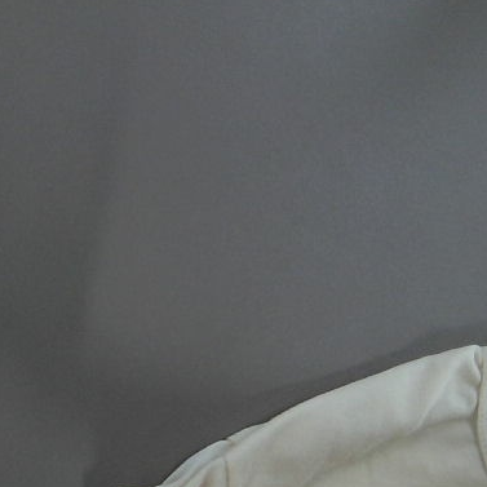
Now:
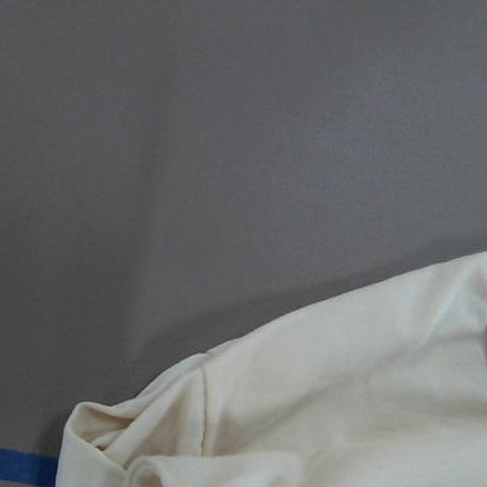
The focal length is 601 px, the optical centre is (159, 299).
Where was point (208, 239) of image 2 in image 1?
[227, 338]
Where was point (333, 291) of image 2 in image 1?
[338, 381]
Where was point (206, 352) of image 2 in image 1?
[226, 439]
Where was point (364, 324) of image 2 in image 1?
[366, 411]
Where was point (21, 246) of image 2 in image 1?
[64, 348]
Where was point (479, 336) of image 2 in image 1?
[468, 418]
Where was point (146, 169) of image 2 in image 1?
[173, 278]
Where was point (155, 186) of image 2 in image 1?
[181, 292]
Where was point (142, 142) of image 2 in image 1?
[169, 254]
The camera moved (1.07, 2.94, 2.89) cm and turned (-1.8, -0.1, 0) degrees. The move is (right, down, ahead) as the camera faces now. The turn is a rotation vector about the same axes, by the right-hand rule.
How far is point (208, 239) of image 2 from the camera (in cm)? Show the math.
In image 1: (227, 338)
Lens distortion: small
Without the rotation = (227, 338) rotated by (1.8, 0.1, 0) degrees = (228, 319)
Shift in y = 319 - 239 = 80 px
Pixels from centre = 319 - 299 = 20 px
Depth = (focal length × move down - pixels from centre × move ahead) / shift = (601 × 2.94 - 20 × 2.89) / 80 = (1766.94 - 57.8) / 80 = 1709.14 / 80 = 21.4 cm
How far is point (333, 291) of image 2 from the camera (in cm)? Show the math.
In image 1: (338, 381)
Lens distortion: small
Without the rotation = (338, 381) rotated by (1.8, 0.1, 0) degrees = (338, 362)
Shift in y = 362 - 291 = 71 px
Pixels from centre = 362 - 299 = 63 px
Depth = (focal length × move down - pixels from centre × move ahead) / shift = (601 × 2.94 - 63 × 2.89) / 71 = (1766.94 - 182.07) / 71 = 1584.87 / 71 = 22.3 cm
